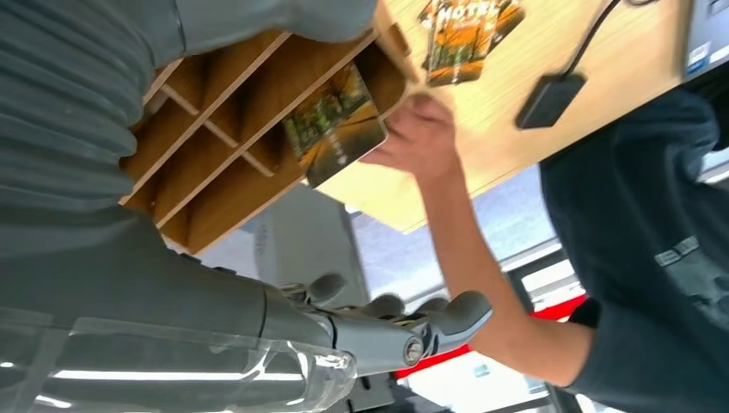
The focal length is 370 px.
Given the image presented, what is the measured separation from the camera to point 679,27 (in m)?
0.375

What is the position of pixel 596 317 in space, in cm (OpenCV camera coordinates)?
(29.9, 13.5, 47.1)

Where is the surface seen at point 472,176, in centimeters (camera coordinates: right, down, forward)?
(15.8, -5.0, 53.6)

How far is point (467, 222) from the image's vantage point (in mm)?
432

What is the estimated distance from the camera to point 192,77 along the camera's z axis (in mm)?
209

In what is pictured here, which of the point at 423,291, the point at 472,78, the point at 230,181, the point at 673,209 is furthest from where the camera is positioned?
the point at 423,291

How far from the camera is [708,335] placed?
43.7cm

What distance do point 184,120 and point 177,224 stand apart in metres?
0.096

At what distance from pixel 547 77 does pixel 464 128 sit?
101mm

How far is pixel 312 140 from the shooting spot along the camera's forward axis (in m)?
0.213

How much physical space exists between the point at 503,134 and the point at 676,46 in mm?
193

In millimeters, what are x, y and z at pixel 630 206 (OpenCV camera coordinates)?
(393, -8, 540)

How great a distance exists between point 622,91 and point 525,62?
0.168 meters

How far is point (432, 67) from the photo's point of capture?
35.2 cm

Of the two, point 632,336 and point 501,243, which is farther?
point 501,243

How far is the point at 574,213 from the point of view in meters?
0.611

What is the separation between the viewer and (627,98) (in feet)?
1.507

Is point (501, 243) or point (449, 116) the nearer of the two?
point (449, 116)

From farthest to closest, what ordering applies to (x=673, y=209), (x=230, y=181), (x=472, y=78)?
(x=673, y=209) → (x=472, y=78) → (x=230, y=181)

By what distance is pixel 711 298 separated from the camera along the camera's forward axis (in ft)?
1.490

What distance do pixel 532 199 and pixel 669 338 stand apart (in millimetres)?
1915

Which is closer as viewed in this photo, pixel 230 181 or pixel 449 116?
pixel 230 181

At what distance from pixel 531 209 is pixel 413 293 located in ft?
3.081
